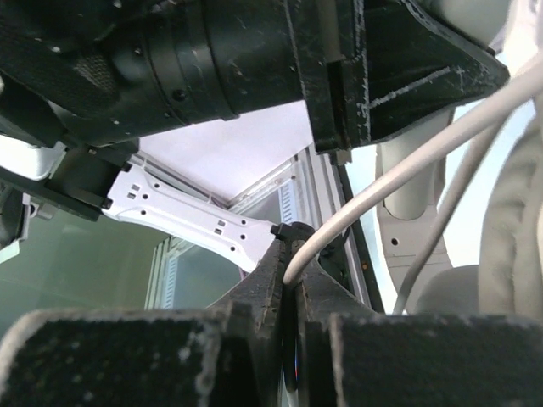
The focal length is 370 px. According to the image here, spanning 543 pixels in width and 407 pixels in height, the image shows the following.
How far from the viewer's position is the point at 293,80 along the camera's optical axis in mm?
151

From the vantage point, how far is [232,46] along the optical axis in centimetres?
14.3

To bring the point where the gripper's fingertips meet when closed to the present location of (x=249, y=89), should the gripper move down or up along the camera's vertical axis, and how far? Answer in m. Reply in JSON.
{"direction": "up", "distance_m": 0.066}

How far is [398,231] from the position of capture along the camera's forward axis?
7.79 inches

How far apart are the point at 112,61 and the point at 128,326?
141mm

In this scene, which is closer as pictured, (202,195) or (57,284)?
(202,195)

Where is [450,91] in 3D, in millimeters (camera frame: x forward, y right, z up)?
(169, 85, 53)

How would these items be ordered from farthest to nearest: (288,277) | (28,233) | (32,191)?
(28,233), (32,191), (288,277)

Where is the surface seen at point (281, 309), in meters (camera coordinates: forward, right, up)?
(0.087, 0.002, -0.025)

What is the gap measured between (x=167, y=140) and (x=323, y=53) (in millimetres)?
632

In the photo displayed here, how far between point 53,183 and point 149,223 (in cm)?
10.7

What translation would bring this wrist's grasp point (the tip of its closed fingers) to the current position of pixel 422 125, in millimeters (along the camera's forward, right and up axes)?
(30, 69, 57)

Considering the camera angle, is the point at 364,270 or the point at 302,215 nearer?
the point at 364,270

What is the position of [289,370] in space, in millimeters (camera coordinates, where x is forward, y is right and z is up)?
(103, 5, -48)

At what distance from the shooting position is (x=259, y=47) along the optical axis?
14.3 centimetres

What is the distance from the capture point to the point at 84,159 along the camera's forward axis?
41.5 centimetres

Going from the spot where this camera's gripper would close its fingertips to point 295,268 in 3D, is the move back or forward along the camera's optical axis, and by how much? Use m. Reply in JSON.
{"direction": "back", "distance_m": 0.050}

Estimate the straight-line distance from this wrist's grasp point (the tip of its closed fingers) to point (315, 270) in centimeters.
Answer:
4.4

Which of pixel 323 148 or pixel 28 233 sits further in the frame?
pixel 28 233

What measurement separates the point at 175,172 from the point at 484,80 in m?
0.689

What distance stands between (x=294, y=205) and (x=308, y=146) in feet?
0.452

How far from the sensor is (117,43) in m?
0.146

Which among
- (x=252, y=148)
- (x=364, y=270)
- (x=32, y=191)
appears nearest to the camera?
(x=32, y=191)

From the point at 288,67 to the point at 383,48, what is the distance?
0.137 ft

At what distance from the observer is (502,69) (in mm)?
167

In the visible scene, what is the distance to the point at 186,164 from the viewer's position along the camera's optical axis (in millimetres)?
771

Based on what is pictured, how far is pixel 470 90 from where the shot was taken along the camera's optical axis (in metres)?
0.170
